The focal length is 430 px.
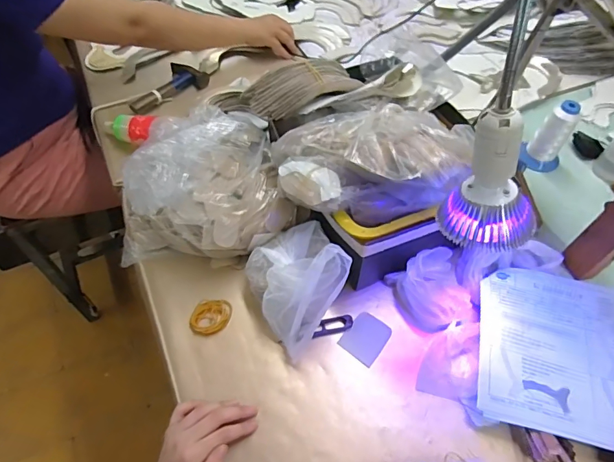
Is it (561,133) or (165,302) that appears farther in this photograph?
(561,133)

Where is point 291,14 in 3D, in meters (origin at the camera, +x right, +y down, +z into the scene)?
(-0.035, -0.476, 0.938)

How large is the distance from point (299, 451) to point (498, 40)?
84.6 cm

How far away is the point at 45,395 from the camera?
1148 millimetres

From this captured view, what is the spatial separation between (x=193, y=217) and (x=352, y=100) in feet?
0.916

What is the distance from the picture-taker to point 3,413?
112.0cm

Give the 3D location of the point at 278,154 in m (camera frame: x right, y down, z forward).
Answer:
(-0.039, -0.104, 0.577)

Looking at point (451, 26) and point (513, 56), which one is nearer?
point (513, 56)

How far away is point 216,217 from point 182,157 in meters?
0.102

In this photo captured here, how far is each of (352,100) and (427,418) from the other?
17.06 inches

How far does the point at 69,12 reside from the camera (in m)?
0.654

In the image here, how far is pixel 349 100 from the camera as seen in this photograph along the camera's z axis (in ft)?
2.017

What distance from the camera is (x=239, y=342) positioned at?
1.839 feet

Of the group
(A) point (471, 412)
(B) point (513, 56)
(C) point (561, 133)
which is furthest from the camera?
(C) point (561, 133)

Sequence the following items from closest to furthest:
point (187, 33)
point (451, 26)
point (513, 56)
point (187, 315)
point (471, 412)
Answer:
point (513, 56)
point (471, 412)
point (187, 315)
point (187, 33)
point (451, 26)

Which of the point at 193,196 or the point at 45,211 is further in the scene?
the point at 45,211

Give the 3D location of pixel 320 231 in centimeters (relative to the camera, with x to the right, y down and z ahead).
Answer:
(1.8, 0.0, 56.4)

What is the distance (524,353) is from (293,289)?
0.293 m

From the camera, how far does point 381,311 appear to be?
1.919ft

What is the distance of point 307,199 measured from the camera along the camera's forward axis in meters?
0.527

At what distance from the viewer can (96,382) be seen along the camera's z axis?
114.8 centimetres

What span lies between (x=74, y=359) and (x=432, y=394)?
1.046m

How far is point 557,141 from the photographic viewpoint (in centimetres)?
67.0
